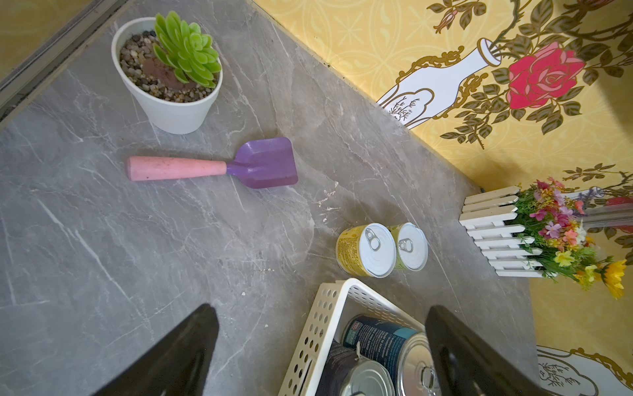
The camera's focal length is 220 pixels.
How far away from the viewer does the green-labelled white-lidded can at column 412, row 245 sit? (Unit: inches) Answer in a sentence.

From the viewpoint of this photo, the green-labelled white-lidded can at column 412, row 245 is 14.8 inches away.

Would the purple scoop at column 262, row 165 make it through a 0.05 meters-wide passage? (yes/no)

No.

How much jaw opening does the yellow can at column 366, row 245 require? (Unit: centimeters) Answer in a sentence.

The yellow can at column 366, row 245 is approximately 9.5 centimeters in width.

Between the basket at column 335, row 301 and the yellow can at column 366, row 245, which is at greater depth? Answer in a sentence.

Checking the basket at column 335, row 301 against the yellow can at column 366, row 245, the farther from the camera turns out to be the yellow can.

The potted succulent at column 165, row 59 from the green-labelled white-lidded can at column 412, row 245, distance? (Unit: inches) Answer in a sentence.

The estimated distance from the green-labelled white-lidded can at column 412, row 245 to the potted succulent at column 165, row 59 is 15.7 inches.

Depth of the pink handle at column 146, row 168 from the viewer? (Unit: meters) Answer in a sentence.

In camera coordinates, the pink handle at column 146, row 168 has a depth of 0.237 meters.

